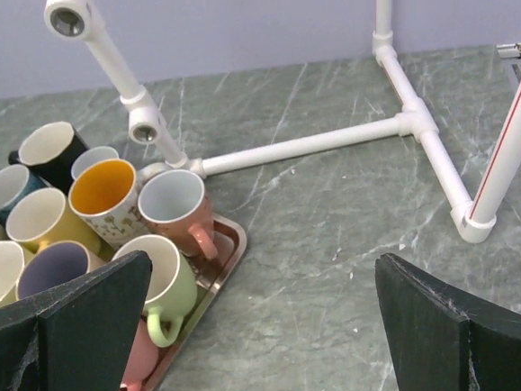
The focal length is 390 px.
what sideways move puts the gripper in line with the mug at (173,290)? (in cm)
left: 10.7 cm

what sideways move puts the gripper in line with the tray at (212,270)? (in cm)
left: 8.1 cm

